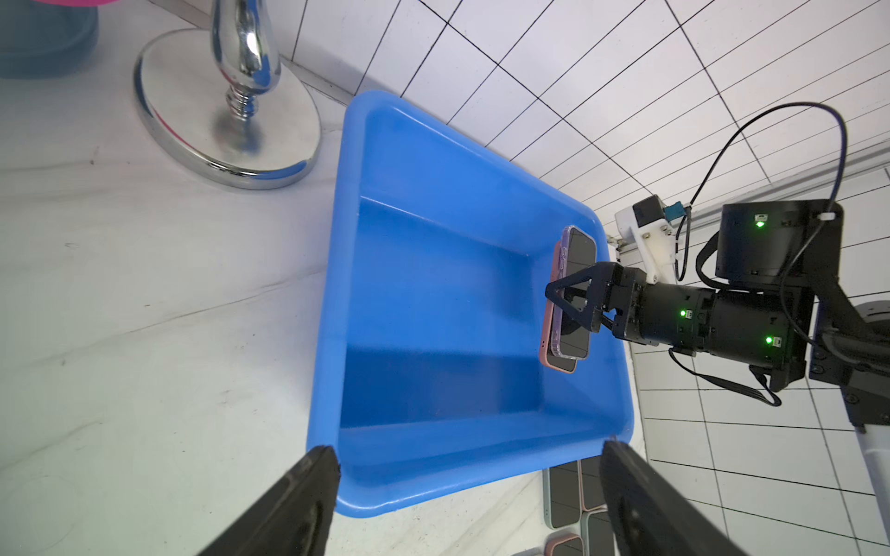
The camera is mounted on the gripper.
**How far off is the phone at [570, 338] from the hand's fingertips (inches)? Digits only.**
10

